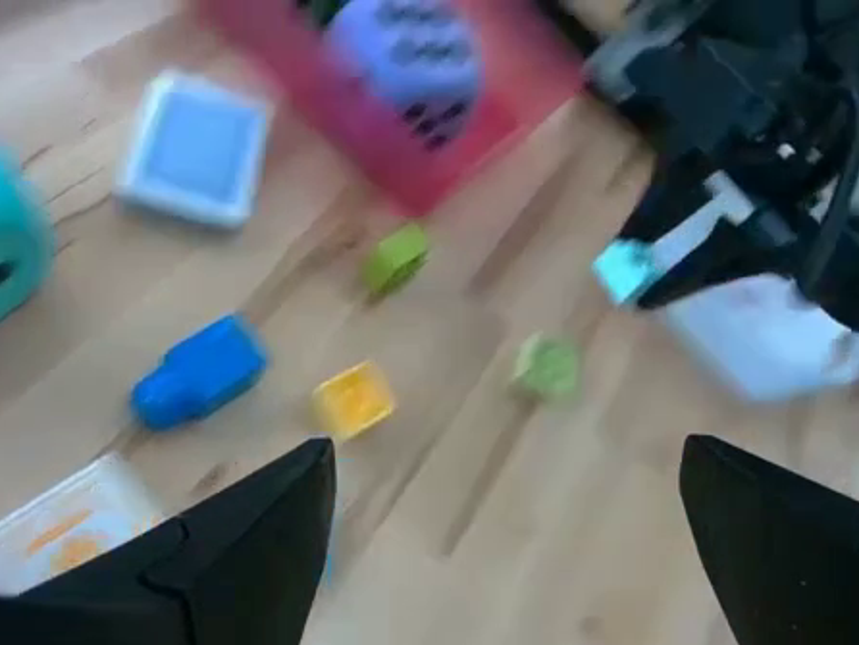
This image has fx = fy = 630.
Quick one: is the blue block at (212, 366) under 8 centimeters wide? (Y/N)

Y

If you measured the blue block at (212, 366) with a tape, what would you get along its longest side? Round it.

6 centimeters

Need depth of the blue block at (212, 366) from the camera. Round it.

30 centimeters

